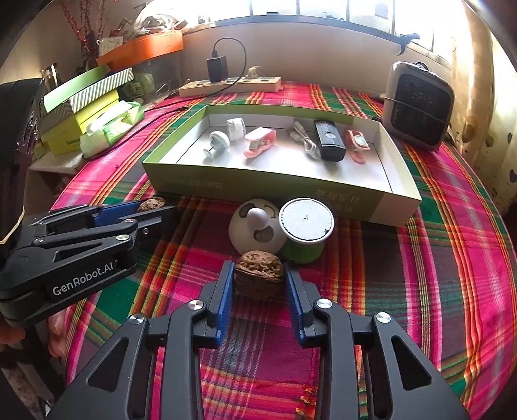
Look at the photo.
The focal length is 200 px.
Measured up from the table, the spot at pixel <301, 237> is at 3.1 cm.
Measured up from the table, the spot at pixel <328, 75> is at 2.9 cm.
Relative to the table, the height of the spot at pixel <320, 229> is 3.1 cm.
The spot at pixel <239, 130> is 2.1 cm above the table.
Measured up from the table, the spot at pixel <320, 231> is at 3.1 cm.
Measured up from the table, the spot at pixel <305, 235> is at 3.1 cm.
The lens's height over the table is 12.3 cm.
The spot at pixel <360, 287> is 0.0 cm above the table.
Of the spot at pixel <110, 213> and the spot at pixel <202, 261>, the spot at pixel <202, 261> is lower.
